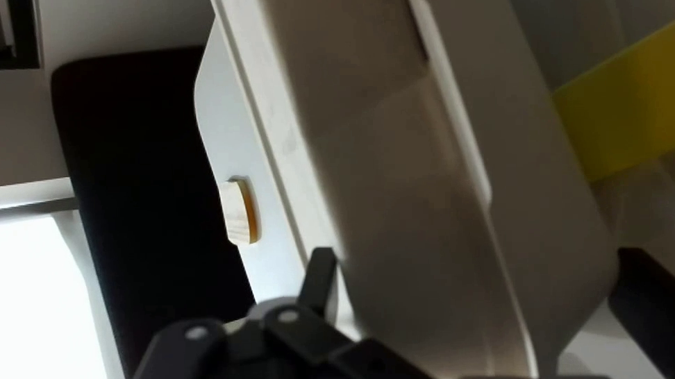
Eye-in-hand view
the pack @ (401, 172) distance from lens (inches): 5.3
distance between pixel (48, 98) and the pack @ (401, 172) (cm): 127.4
